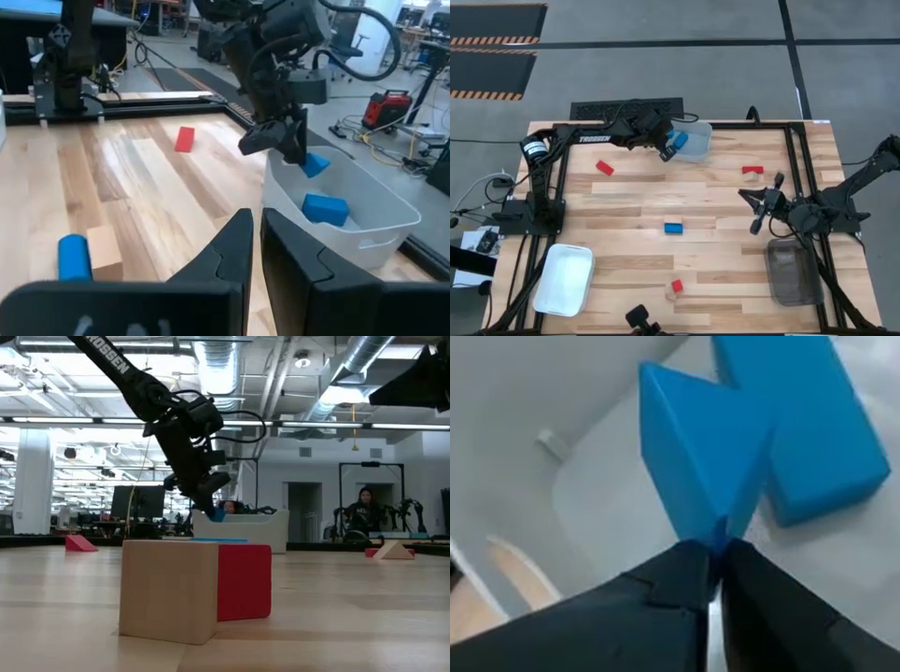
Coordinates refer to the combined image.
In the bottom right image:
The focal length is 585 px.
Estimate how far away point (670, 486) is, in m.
0.113
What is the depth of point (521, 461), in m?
0.170
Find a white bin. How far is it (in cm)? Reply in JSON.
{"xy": [526, 374], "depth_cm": 15.2}
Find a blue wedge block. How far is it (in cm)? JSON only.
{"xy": [695, 450], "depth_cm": 10.1}
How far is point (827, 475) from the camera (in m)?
0.150
